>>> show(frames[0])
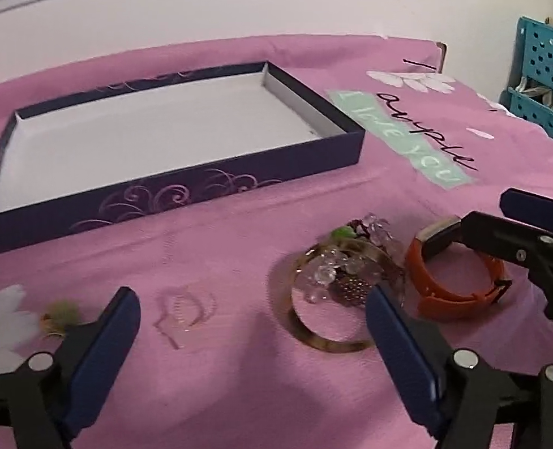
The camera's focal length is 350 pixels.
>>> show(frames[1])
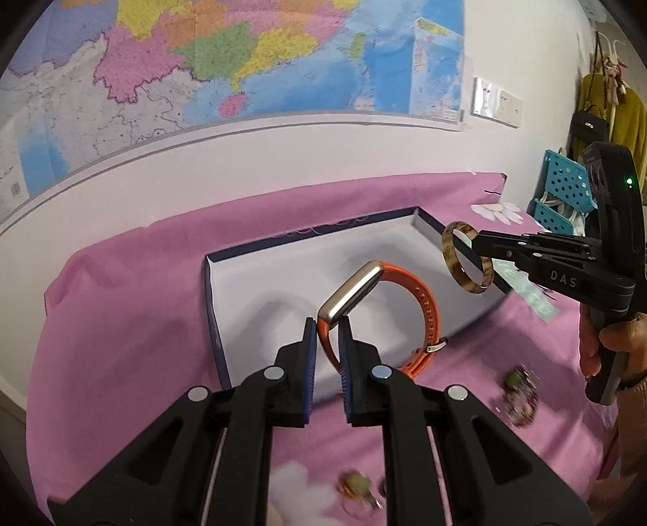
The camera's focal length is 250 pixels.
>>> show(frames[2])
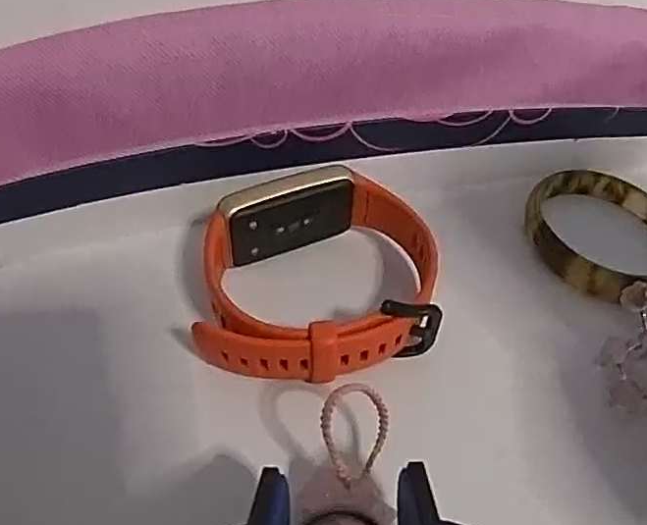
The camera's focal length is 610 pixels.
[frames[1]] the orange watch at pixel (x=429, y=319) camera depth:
13.1 centimeters
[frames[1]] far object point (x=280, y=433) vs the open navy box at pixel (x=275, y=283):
the open navy box at pixel (x=275, y=283)
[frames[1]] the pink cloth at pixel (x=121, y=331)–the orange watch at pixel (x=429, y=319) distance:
29.6 centimeters
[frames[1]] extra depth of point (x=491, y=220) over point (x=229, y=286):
13.8 centimeters
